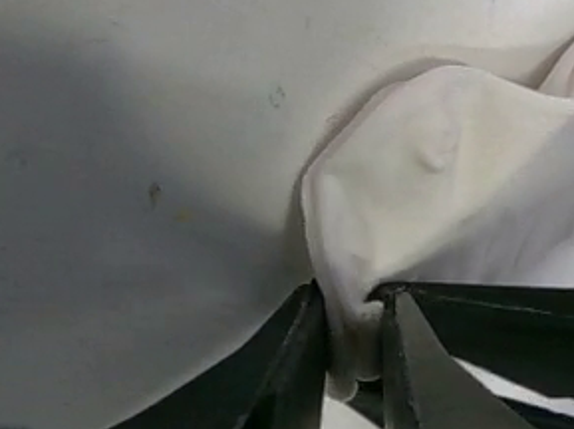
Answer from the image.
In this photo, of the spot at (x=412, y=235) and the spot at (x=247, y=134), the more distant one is the spot at (x=412, y=235).
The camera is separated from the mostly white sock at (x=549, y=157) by 174 millimetres.
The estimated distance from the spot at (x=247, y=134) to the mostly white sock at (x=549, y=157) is 83 millimetres.
